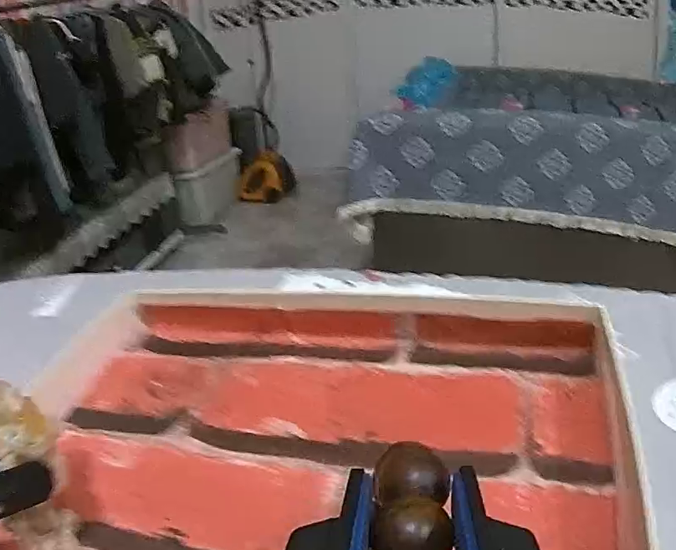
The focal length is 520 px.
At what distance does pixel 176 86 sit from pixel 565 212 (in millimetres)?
1801

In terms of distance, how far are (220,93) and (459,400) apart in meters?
3.578

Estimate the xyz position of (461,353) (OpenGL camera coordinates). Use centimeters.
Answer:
(7.3, -4.6, -29.8)

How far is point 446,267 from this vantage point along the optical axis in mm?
1440

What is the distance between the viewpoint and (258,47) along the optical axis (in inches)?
128.50

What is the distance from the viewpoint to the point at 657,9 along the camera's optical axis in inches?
97.21

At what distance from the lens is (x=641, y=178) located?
118.3cm

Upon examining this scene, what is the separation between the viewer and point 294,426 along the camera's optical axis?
265mm

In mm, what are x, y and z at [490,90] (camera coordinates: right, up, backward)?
(803, 1040, -2646)

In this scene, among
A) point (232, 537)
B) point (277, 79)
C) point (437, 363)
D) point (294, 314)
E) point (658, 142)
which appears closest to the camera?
point (232, 537)

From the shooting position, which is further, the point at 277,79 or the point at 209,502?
the point at 277,79

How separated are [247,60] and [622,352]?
137.57 inches

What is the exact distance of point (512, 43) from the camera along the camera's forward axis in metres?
2.870

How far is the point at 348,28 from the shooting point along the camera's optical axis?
308.5 centimetres

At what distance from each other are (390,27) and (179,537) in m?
3.317

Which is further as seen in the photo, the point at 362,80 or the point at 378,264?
the point at 362,80

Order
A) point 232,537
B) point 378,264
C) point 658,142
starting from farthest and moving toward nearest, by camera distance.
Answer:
1. point 378,264
2. point 658,142
3. point 232,537

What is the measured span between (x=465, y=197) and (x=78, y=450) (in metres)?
1.214

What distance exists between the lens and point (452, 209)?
135.5 centimetres

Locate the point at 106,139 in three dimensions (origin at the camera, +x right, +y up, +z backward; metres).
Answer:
(-0.948, 0.577, -1.920)

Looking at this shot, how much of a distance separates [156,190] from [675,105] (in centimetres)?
275.8

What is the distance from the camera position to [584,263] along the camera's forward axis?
4.330 feet

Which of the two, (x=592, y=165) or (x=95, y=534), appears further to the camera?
(x=592, y=165)
